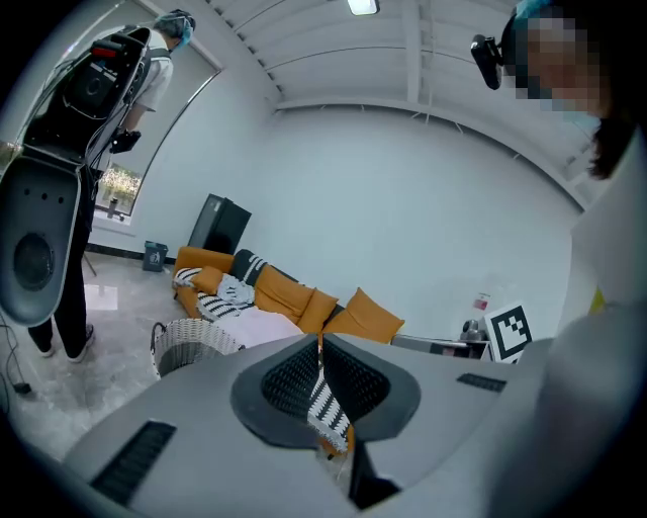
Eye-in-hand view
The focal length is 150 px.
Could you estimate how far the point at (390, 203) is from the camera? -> 1122 millimetres.
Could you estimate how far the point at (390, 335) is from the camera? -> 864 millimetres.
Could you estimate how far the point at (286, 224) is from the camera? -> 1449 millimetres.
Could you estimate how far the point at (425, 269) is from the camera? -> 969 millimetres.
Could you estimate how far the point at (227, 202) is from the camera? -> 1329 millimetres.
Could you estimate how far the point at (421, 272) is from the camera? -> 977 millimetres.
